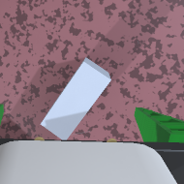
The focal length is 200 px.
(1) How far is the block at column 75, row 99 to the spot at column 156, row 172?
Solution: 92 millimetres.
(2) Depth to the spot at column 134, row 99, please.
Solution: 202 millimetres.
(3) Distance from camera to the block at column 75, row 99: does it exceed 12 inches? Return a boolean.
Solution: False
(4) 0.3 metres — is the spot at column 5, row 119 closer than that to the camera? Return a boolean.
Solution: True
